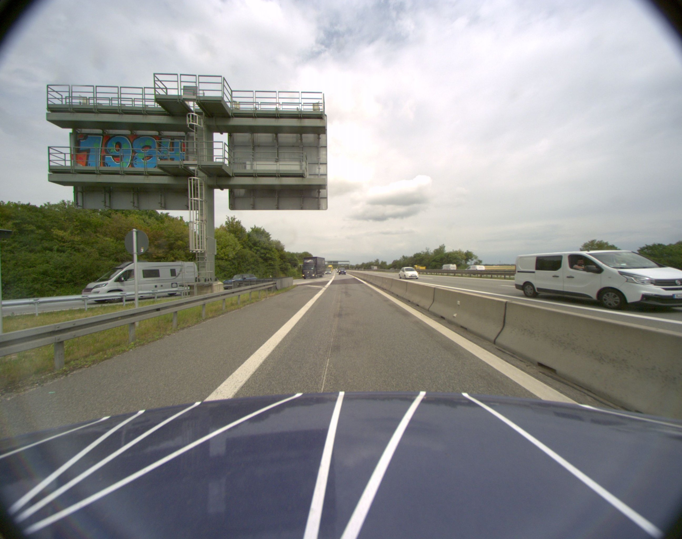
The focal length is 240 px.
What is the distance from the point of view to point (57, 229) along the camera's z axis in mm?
20423

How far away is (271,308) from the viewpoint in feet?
33.7

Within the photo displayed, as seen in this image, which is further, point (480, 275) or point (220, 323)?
point (480, 275)

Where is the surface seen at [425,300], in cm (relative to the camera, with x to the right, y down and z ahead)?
(302, 102, 875)

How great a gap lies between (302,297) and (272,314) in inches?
208

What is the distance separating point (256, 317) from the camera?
8.43 metres

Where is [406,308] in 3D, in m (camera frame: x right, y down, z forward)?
(2.52, 1.44, 9.43)

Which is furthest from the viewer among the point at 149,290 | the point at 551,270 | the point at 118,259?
the point at 118,259

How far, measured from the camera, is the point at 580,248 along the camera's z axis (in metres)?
67.3

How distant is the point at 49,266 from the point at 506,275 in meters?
30.0

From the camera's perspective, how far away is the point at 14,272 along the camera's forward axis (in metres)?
16.1

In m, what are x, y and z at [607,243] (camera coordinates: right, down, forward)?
(71.49, -7.82, 64.48)

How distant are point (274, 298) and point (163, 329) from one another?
7.51 meters

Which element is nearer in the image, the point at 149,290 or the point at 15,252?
the point at 149,290

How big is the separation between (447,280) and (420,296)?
57.3ft

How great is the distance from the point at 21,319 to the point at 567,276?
21.3 metres

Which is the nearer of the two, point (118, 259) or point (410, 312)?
point (410, 312)

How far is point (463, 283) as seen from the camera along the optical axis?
69.0 feet

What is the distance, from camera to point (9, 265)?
16.2 m

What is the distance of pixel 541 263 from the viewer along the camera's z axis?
32.3 ft

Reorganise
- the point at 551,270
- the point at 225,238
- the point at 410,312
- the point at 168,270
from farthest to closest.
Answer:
1. the point at 225,238
2. the point at 168,270
3. the point at 551,270
4. the point at 410,312

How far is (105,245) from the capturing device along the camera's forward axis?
21.8m

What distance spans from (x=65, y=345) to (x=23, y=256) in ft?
73.9
